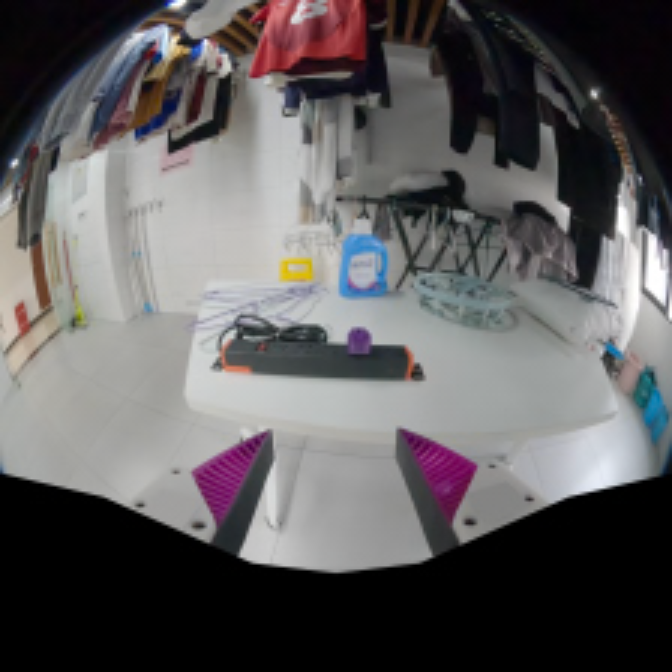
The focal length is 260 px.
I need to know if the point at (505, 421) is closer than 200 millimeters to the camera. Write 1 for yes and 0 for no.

0

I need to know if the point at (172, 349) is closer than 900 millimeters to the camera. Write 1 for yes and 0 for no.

0

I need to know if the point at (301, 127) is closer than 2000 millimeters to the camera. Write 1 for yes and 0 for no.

1

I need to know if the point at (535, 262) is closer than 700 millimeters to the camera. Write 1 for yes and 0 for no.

0

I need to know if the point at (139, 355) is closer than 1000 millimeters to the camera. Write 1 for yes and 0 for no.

0

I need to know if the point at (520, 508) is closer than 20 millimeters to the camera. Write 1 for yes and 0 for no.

0

